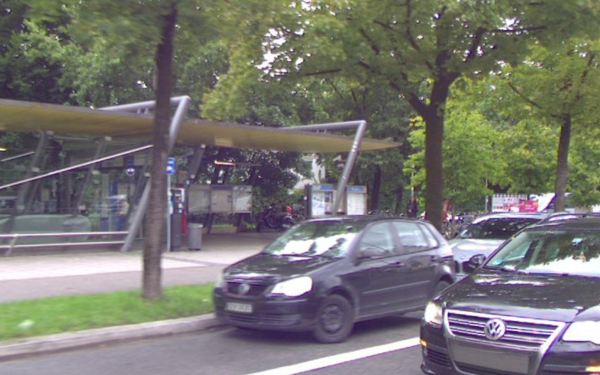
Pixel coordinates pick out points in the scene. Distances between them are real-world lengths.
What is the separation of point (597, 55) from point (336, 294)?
14.7 m

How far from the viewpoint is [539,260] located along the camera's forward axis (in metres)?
7.98

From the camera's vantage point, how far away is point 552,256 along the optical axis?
808 cm

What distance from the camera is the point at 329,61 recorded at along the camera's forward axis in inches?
590

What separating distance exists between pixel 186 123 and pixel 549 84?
10463 mm

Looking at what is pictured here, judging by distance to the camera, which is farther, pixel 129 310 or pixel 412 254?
pixel 412 254

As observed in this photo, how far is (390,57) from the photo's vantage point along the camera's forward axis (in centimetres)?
1513

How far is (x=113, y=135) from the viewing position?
21.6 meters

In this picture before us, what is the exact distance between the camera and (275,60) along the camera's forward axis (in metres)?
14.5

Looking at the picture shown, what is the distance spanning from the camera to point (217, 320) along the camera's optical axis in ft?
30.6

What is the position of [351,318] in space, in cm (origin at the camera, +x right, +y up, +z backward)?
(58, -148, -845)

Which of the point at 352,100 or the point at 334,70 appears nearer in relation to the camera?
the point at 334,70

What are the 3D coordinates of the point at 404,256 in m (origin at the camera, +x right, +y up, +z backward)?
(1.32, -0.87, -9.61)

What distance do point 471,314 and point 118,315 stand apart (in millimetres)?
4540

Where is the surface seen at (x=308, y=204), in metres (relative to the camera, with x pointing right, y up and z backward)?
(0.23, -0.58, -24.71)

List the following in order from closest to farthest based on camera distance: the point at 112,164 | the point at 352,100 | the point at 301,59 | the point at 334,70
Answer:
the point at 301,59, the point at 334,70, the point at 112,164, the point at 352,100

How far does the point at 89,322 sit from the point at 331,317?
9.55ft

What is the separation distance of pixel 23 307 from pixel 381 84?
29.3 feet

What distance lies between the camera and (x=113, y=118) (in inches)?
743

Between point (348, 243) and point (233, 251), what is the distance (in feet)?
34.6

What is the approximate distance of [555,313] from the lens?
5322mm

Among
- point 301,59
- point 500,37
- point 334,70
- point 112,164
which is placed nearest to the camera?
point 301,59

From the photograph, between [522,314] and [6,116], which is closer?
[522,314]
